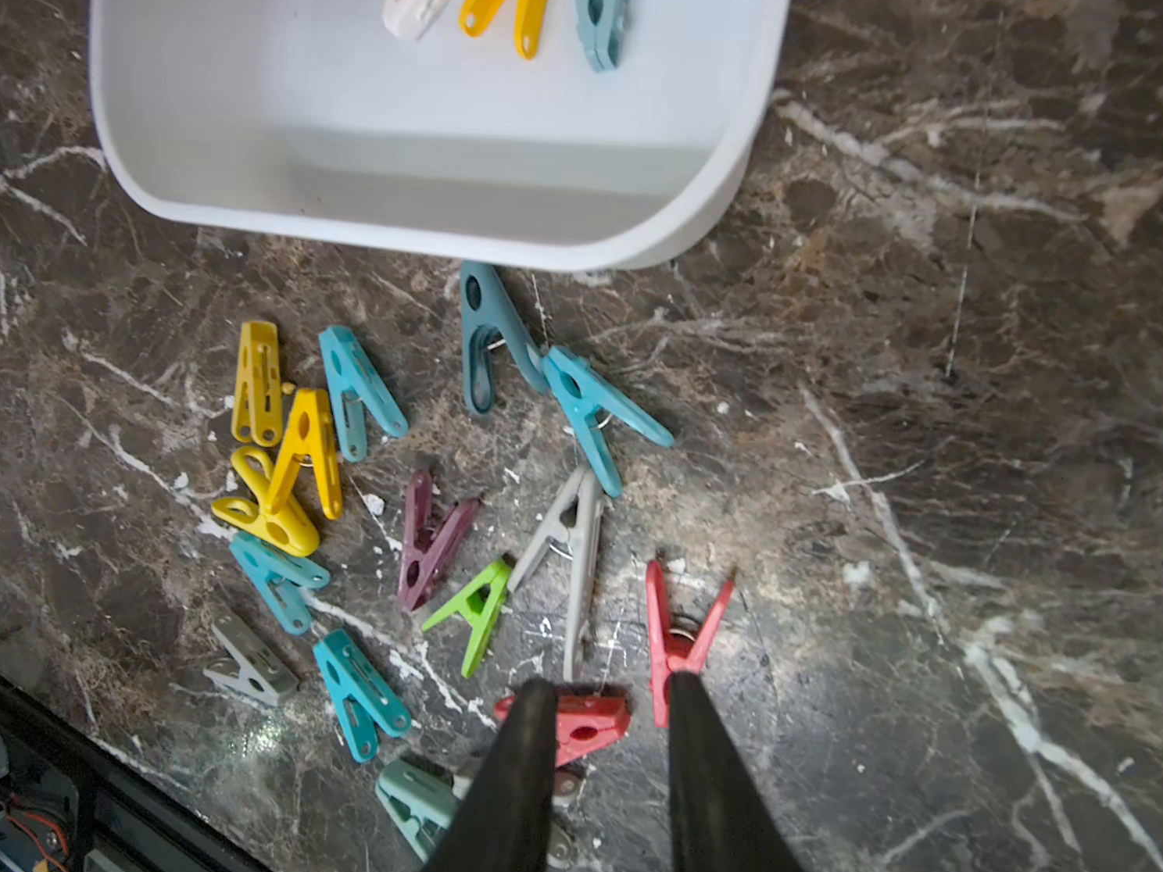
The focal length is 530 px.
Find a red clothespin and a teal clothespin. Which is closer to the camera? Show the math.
Red clothespin: at (681, 654), depth ≈ 18.9 cm
Teal clothespin: at (363, 696), depth ≈ 23.8 cm
Compare the depths: 18.9 < 23.8
Closer: red clothespin
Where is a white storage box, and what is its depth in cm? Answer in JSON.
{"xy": [275, 120], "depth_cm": 24.2}
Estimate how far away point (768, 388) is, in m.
0.183
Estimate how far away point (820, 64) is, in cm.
17.2
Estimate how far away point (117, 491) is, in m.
0.307
